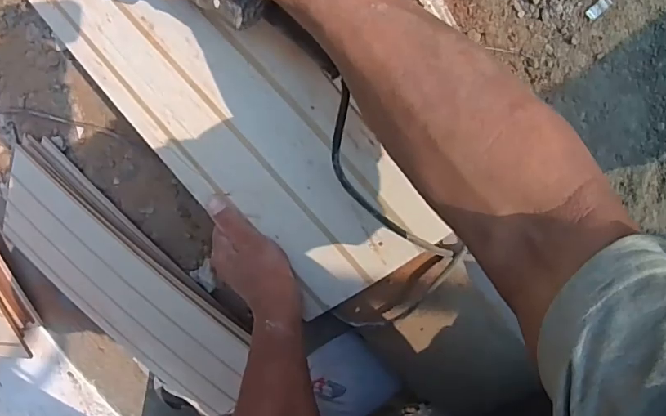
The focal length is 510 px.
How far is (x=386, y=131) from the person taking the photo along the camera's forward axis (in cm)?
25.6

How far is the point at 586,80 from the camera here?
1.449 ft

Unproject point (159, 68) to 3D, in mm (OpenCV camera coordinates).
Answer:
(-164, -133, 449)

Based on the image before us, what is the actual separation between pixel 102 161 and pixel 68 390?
0.494 meters

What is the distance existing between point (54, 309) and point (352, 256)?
63.7 cm

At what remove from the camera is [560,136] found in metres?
0.216

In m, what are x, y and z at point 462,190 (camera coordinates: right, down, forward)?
(0.064, -0.007, 0.240)

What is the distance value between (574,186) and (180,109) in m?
0.368

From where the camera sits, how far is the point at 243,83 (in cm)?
42.6

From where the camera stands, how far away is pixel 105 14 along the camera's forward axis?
0.445 metres

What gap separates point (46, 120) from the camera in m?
0.692

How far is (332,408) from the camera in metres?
0.529

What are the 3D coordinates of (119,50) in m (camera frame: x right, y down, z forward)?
(-0.213, -0.159, 0.458)

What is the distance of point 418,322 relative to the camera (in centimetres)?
48.4

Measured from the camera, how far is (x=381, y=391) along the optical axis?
0.561 metres
